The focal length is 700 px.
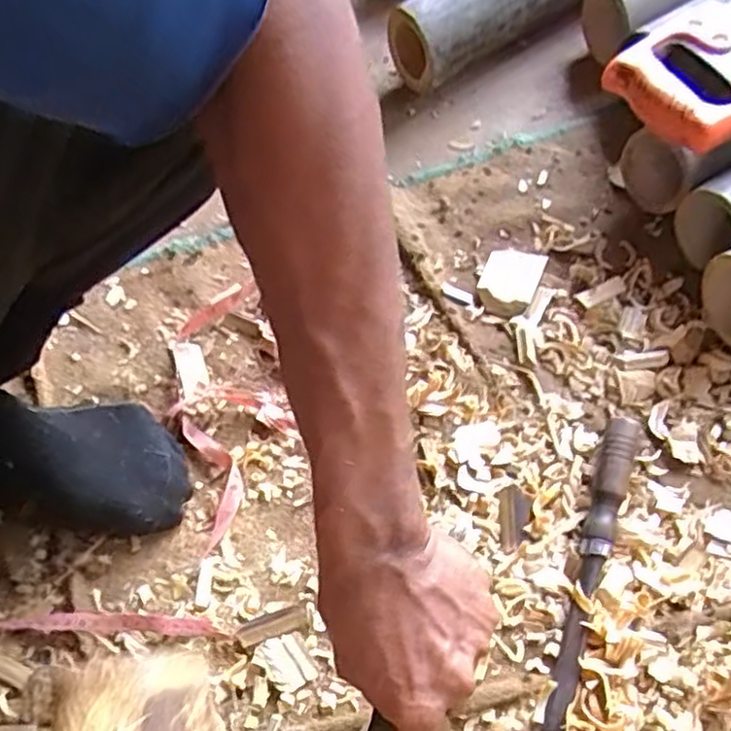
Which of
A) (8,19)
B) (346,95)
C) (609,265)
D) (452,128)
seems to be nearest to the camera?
(8,19)

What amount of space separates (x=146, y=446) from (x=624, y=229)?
0.445 m

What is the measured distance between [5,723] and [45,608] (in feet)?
0.273

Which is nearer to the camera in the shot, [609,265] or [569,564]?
[569,564]

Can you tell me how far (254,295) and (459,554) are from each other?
347mm

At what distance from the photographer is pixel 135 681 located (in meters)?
0.268

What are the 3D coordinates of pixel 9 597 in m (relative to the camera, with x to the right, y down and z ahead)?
(-0.266, 0.176, 0.522)

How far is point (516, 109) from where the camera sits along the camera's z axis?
0.732 m

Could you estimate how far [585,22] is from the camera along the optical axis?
74.5cm

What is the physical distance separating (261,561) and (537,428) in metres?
0.237

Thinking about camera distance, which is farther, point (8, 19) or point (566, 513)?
point (566, 513)

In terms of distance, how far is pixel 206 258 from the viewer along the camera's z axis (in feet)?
2.219

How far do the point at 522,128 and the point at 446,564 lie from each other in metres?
0.488

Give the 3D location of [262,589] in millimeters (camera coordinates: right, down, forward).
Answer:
(-75, 166, 501)

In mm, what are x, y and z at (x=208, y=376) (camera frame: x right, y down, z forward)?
(-129, 15, 606)

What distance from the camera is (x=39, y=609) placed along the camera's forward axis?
51.4cm

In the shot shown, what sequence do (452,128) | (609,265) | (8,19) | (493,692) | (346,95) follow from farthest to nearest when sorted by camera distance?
(452,128) → (609,265) → (493,692) → (346,95) → (8,19)

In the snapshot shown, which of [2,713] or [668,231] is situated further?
[668,231]

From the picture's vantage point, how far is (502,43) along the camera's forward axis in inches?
29.34

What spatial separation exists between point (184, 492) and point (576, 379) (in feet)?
1.056

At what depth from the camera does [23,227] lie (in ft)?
1.268

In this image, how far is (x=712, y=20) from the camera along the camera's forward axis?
609 millimetres

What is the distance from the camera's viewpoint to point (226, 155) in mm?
335
